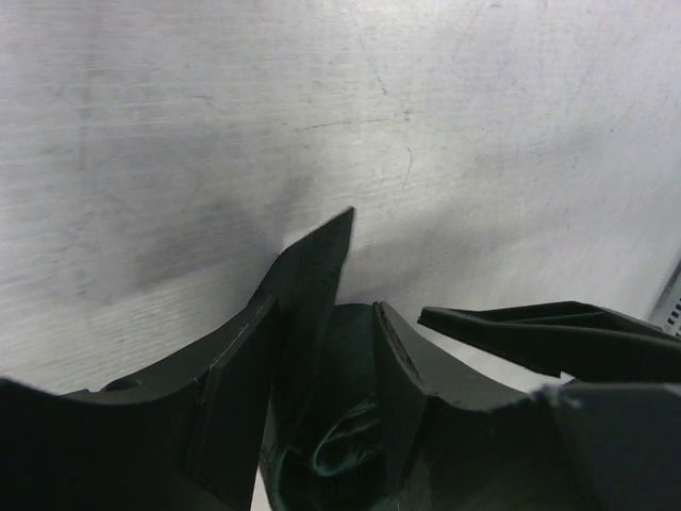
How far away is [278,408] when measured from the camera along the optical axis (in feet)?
0.513

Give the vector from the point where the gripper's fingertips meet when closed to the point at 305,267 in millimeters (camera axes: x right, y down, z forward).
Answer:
(-8, -14, 16)

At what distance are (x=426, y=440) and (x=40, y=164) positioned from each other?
0.424 feet

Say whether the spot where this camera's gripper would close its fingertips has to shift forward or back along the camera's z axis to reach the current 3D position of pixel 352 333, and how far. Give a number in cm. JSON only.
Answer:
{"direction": "forward", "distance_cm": 4.4}

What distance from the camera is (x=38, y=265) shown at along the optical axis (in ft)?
0.440

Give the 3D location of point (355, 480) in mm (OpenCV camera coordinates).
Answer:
(8, 97, 183)

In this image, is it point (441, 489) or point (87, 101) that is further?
point (87, 101)

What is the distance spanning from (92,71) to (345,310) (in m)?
0.142

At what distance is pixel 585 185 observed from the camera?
286 mm

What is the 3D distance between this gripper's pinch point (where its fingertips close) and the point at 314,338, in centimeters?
1.2

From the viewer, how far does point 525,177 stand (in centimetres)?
24.6

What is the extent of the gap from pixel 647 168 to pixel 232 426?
1.206ft

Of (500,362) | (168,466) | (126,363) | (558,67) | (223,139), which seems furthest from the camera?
(500,362)

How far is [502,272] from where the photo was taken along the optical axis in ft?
0.929

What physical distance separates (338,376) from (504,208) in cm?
15.0

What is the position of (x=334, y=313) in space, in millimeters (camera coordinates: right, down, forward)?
(-2, 26, 207)

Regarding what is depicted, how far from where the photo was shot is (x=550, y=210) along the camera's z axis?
278mm

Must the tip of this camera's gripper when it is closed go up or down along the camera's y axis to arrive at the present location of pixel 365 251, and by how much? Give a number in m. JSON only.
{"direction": "up", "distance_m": 0.021}

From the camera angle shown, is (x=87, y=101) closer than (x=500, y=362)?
Yes

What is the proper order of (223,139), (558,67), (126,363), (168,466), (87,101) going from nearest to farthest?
(168,466) < (87,101) < (223,139) < (126,363) < (558,67)

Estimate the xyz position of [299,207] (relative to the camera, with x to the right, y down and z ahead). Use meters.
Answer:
(-0.016, -0.022, 0.175)

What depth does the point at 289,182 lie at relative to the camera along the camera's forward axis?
0.550 feet

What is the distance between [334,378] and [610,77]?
0.774 feet

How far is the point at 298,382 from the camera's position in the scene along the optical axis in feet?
0.502

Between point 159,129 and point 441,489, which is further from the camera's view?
point 159,129

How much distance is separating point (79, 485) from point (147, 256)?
0.117m

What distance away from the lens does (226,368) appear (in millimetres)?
86
